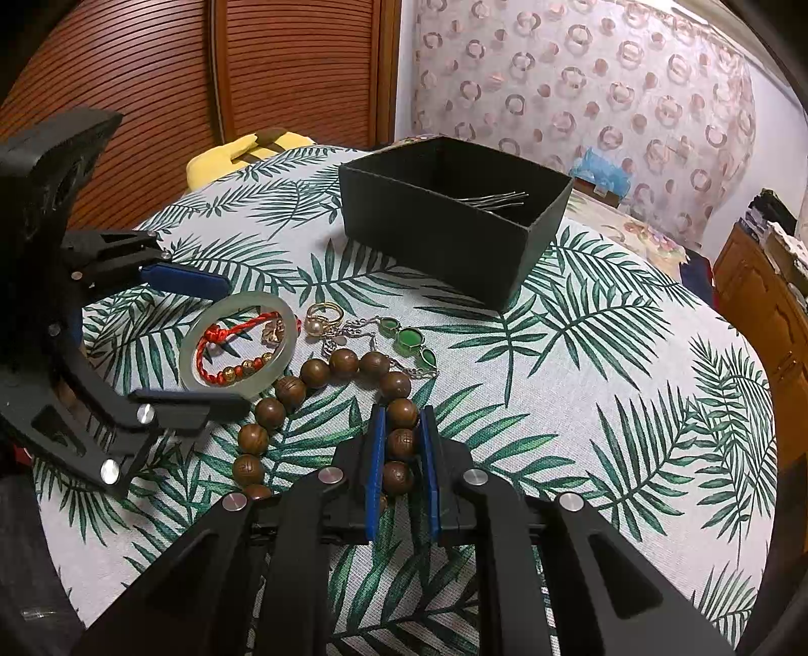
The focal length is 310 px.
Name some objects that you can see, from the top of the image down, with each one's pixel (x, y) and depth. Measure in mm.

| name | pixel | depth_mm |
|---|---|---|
| yellow chair | [217, 162] | 491 |
| blue plastic bag | [592, 167] | 1401 |
| black box | [399, 202] | 166 |
| gold pearl ring | [315, 325] | 162 |
| red braided bracelet | [215, 334] | 149 |
| green stone silver bracelet | [408, 341] | 154 |

